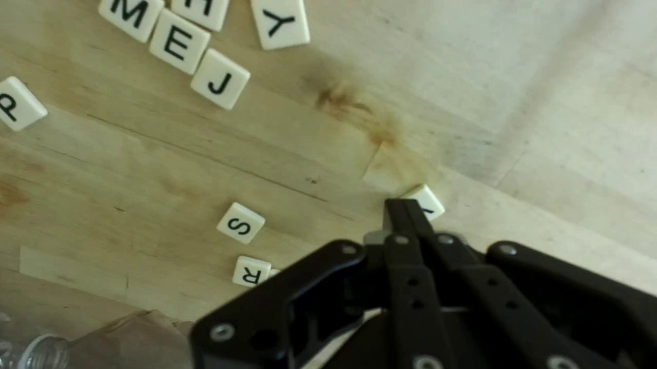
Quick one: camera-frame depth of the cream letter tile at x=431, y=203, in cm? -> 18.6 centimeters
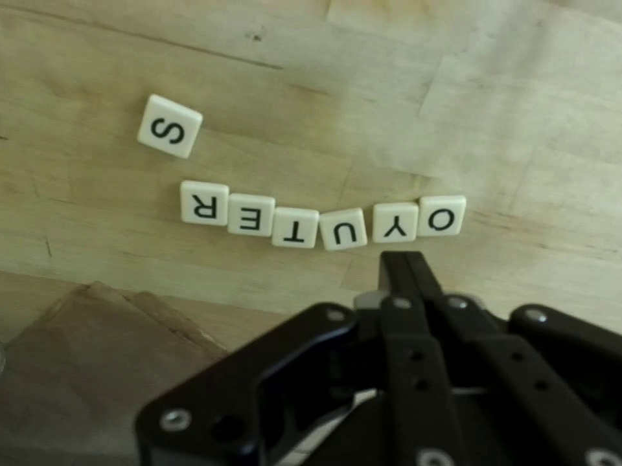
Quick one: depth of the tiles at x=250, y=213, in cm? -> 19.5 centimeters
